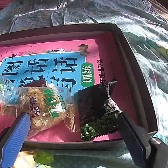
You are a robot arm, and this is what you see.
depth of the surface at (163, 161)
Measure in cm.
In this image, the depth of the surface at (163, 161) is roughly 5.5 cm.
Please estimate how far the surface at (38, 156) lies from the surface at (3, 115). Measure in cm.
The straight-line distance between the surface at (38, 156) and the surface at (3, 115) is 8.1 cm.
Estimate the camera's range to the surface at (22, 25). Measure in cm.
From the lens, the surface at (22, 25) is about 35.1 cm away.
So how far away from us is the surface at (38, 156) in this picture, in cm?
The surface at (38, 156) has a depth from the camera of 11.7 cm.
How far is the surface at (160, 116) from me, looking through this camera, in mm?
The surface at (160, 116) sits 158 mm from the camera.
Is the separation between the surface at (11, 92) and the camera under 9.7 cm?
No
